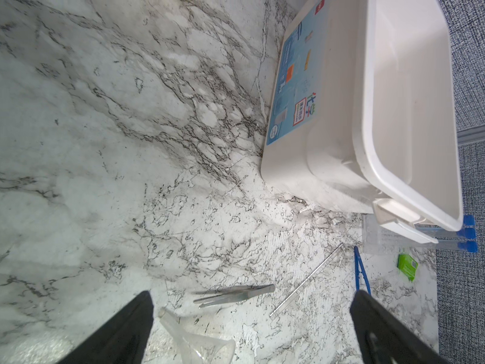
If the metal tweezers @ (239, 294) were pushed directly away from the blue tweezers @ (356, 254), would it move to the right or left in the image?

left

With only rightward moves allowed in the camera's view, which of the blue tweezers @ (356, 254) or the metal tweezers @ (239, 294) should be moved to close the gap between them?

the metal tweezers

